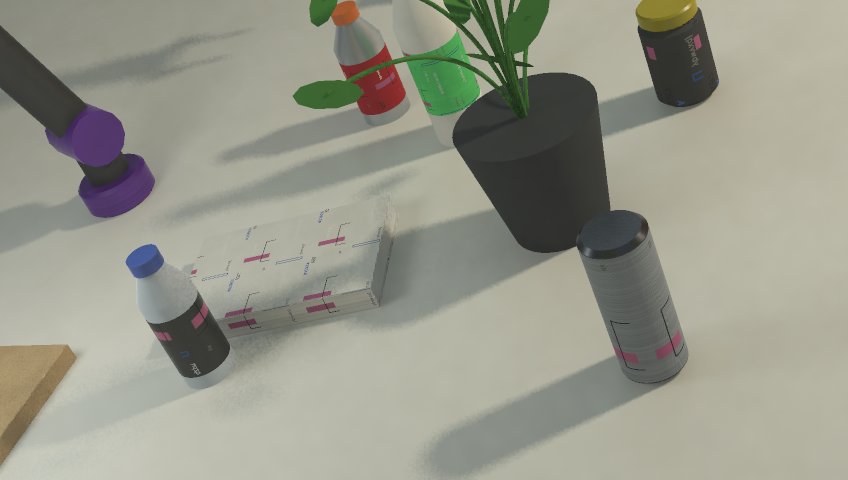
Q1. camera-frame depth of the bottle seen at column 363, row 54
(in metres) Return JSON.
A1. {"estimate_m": 1.382}

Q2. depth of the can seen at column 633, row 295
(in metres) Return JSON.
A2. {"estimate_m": 0.921}

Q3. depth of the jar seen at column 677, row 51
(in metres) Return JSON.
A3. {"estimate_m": 1.210}

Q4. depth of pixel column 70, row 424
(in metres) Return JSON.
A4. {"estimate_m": 1.199}

